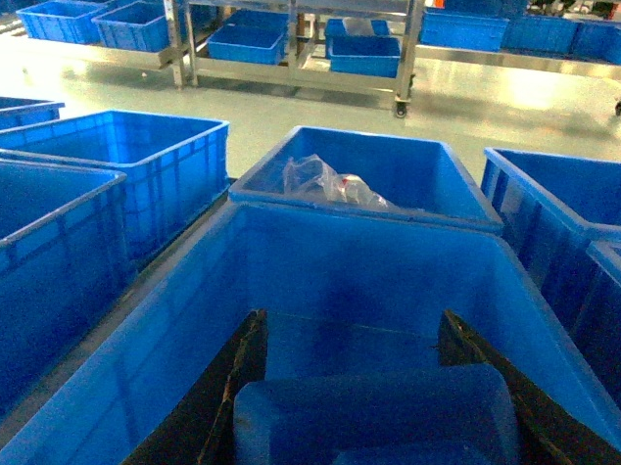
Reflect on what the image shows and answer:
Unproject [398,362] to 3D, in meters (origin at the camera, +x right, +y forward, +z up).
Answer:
(0.106, 0.472, -0.158)

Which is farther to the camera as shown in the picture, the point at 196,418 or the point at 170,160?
the point at 170,160

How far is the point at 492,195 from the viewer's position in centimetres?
79.4

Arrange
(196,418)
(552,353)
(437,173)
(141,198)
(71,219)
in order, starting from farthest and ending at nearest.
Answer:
(437,173) → (141,198) → (71,219) → (552,353) → (196,418)

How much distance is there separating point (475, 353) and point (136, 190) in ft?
2.007

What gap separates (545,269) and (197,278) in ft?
1.586

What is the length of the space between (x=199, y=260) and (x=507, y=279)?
0.994 ft

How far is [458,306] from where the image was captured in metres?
0.485

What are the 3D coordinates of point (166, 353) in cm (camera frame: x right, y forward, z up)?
(-11.6, 31.7, -9.8)

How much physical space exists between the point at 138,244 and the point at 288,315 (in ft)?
0.912

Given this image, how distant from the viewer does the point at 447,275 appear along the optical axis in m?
0.477

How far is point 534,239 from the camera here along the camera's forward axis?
605 mm

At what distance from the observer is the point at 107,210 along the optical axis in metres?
0.517

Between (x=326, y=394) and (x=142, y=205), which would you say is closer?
(x=326, y=394)

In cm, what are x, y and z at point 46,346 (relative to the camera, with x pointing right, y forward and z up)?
(-29.0, 43.4, -12.5)

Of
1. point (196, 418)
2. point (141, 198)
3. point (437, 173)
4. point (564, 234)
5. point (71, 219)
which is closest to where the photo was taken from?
point (196, 418)

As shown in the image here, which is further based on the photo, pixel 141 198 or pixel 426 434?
pixel 141 198

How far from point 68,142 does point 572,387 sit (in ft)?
3.178

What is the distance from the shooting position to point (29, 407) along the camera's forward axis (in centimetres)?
38.1

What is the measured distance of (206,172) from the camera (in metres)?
0.860

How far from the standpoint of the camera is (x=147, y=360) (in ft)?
0.943

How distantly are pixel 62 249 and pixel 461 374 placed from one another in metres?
0.477

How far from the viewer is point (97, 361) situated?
0.790 ft
